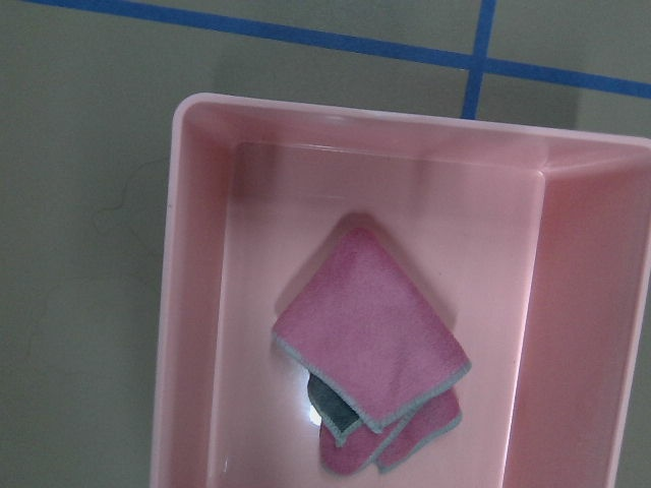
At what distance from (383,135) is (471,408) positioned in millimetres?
214

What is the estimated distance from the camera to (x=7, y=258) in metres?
0.331

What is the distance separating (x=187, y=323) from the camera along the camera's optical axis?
0.264 m

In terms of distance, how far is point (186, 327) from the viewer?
0.861 ft

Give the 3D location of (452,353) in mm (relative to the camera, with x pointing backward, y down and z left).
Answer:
(-294, 69, -78)

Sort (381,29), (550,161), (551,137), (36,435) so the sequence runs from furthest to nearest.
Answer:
(36,435)
(381,29)
(550,161)
(551,137)

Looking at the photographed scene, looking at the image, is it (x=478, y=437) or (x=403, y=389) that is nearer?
(x=403, y=389)

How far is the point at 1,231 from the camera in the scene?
32.9 cm

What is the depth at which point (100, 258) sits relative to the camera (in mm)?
333

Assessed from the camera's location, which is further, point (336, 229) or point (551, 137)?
point (336, 229)

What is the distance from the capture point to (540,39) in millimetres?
325

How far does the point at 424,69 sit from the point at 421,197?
0.088m

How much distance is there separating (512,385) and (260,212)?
224mm

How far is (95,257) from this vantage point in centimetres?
33.3

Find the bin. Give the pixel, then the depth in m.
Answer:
(194, 304), 0.274 m

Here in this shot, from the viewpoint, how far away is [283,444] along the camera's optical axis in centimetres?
34.7

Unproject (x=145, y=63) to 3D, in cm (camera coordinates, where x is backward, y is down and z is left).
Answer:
(-31.9, -12.2, 12.3)

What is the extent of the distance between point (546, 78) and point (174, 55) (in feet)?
0.845
